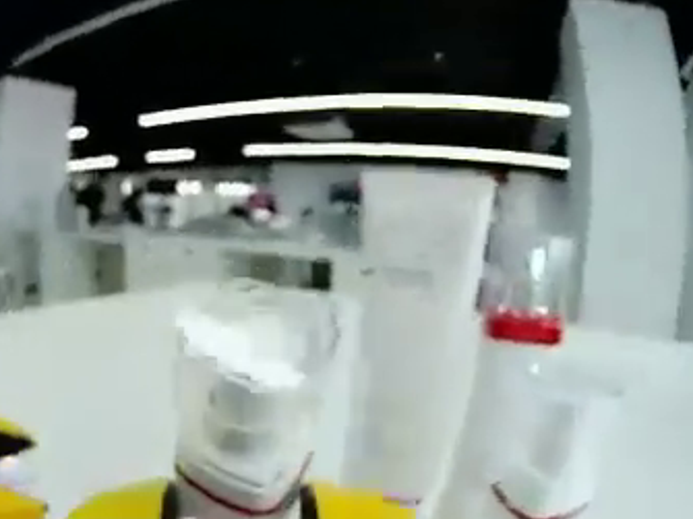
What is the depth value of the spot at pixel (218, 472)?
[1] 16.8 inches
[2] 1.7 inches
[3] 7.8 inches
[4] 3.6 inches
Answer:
[4] 3.6 inches
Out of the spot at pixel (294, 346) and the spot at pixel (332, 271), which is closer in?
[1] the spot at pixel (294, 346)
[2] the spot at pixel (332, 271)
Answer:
[1] the spot at pixel (294, 346)
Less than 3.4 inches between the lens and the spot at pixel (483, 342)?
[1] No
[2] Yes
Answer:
[1] No
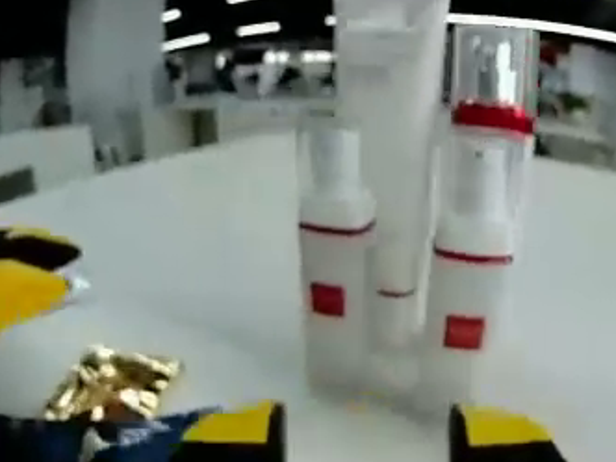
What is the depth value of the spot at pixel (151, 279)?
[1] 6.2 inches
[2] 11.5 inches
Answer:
[2] 11.5 inches
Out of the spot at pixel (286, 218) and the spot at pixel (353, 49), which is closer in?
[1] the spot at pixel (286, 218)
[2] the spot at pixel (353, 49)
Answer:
[2] the spot at pixel (353, 49)
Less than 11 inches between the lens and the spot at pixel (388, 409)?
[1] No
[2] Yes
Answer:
[2] Yes
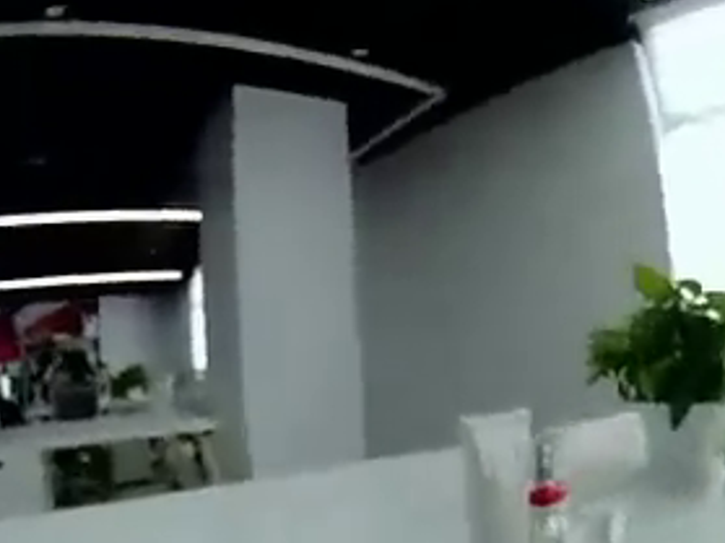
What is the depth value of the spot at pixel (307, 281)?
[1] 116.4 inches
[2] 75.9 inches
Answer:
[1] 116.4 inches
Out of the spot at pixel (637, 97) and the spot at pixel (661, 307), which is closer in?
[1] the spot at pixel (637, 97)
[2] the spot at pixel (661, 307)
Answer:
[2] the spot at pixel (661, 307)
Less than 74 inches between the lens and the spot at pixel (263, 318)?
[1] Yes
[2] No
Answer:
[2] No
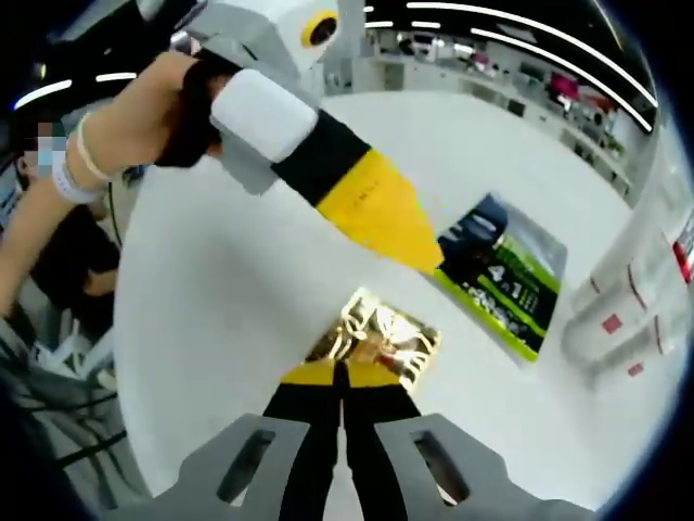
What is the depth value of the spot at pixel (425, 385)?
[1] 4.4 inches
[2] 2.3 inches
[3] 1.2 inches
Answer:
[1] 4.4 inches
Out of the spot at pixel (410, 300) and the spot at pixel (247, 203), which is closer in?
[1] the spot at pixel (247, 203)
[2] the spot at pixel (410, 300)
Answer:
[2] the spot at pixel (410, 300)
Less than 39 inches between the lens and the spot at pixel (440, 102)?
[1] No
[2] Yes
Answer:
[2] Yes
